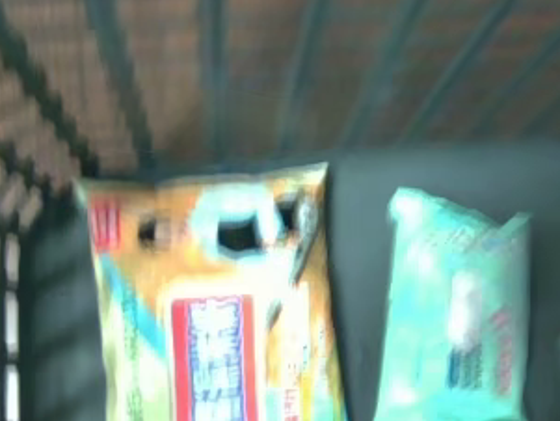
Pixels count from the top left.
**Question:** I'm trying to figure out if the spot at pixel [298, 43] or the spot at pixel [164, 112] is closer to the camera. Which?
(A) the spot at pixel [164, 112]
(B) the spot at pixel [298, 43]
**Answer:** B

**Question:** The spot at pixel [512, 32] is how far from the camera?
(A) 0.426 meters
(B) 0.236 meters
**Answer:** B

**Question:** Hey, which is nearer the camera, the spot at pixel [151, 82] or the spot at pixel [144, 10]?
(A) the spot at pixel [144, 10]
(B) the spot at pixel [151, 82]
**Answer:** A

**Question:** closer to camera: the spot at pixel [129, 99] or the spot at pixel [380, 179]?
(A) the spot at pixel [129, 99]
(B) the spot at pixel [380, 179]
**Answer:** A

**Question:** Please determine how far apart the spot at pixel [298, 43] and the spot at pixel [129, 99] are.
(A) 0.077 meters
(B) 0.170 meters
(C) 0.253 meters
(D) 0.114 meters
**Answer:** A

